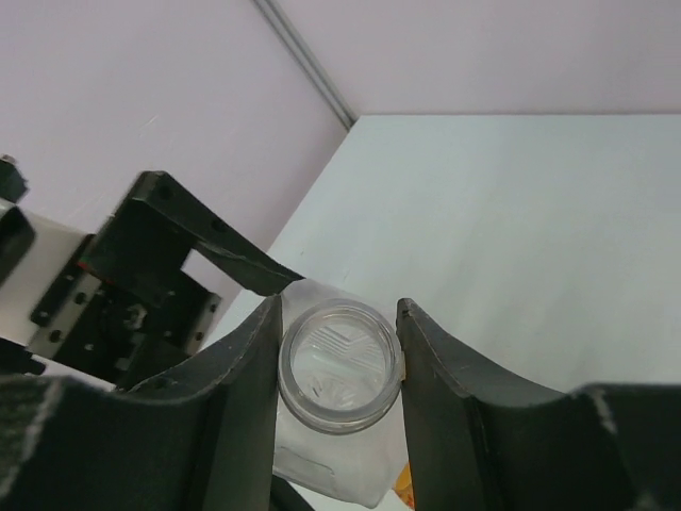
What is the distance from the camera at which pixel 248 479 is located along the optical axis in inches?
3.61

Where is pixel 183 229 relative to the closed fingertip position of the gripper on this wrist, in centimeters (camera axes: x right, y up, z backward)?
(-8.6, 3.2, -7.5)

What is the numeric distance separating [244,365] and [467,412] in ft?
0.151

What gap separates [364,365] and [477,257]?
532 mm

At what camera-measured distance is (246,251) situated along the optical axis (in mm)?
235

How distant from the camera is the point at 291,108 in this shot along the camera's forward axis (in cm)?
94.0

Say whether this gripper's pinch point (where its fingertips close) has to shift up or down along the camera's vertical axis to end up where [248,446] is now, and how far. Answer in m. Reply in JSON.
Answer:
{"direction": "down", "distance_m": 0.025}

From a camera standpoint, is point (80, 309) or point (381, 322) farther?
point (80, 309)

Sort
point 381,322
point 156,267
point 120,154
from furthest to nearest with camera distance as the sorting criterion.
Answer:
point 120,154 > point 156,267 > point 381,322

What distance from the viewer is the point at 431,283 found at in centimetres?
64.0

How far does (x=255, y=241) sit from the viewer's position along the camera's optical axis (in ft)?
3.151

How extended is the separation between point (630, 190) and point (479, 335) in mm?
277

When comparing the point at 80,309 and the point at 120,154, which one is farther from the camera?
the point at 120,154

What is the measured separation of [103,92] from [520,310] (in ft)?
2.424

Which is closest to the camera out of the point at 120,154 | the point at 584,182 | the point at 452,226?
the point at 584,182

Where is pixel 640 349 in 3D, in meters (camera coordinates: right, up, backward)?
(0.318, -0.098, -0.443)

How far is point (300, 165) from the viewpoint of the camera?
994mm

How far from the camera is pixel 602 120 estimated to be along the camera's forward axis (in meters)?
0.623

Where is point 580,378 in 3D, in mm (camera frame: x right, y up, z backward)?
(263, -134, -460)

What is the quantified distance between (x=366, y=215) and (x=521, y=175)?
28.7 cm

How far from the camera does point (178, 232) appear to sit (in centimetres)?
23.1

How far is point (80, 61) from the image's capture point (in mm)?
660

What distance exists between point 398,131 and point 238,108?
0.338 m

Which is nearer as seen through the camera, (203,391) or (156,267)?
(203,391)

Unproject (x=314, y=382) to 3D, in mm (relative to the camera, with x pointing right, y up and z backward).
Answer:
(-9, -37, -125)

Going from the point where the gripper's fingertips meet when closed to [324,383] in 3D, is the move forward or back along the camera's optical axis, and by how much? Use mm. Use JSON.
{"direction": "back", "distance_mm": 24}

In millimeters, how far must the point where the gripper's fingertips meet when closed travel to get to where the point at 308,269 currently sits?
665
